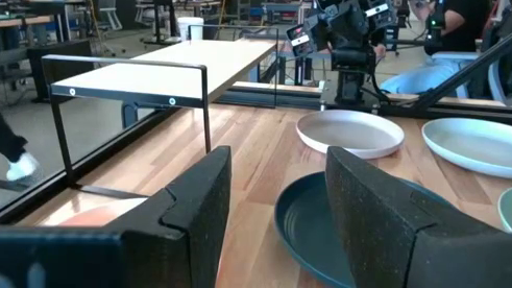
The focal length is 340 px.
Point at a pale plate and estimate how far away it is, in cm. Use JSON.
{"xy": [365, 133], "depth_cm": 64.0}
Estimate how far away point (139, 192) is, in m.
0.448
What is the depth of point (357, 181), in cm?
8.2
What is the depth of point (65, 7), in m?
3.805
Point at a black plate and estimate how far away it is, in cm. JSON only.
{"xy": [302, 215], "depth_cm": 38.4}
